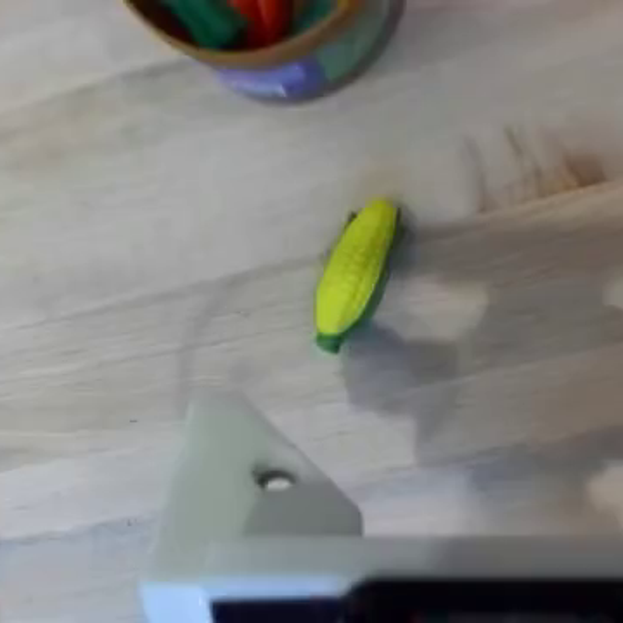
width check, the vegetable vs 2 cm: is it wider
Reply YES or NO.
YES
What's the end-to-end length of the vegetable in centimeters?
9.2 cm
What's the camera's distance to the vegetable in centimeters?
35.2 cm
